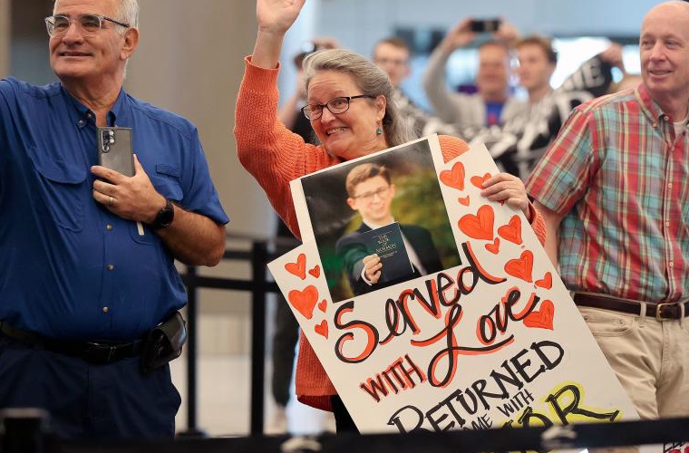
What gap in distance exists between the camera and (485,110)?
14799 millimetres

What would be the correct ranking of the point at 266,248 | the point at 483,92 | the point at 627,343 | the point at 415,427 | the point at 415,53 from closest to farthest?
the point at 415,427 < the point at 627,343 < the point at 266,248 < the point at 483,92 < the point at 415,53

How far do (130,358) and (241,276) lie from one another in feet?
42.0

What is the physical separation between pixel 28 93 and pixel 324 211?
2.88 ft

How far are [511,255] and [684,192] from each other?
1.50 metres

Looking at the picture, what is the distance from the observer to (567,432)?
16.8 feet

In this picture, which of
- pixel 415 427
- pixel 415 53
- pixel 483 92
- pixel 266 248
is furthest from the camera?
pixel 415 53

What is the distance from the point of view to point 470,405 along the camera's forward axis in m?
5.97

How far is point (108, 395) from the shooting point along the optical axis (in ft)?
19.5

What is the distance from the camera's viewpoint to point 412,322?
19.5 feet

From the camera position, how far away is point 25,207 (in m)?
5.94

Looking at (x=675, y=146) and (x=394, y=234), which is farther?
(x=675, y=146)

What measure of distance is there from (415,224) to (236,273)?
524 inches

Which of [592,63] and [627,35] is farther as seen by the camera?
[627,35]

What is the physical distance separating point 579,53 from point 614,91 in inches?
1079

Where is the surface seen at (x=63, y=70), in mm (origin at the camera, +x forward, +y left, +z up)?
(6102, 762, 425)

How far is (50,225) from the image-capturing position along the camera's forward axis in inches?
234

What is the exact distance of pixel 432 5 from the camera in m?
37.3

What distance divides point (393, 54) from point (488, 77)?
714 millimetres

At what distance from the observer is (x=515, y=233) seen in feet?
20.2

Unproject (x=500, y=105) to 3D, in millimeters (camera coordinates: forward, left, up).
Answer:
(14775, -1029, 796)

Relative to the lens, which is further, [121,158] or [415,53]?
[415,53]

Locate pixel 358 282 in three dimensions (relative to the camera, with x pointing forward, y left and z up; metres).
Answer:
(5.97, -0.04, -0.15)
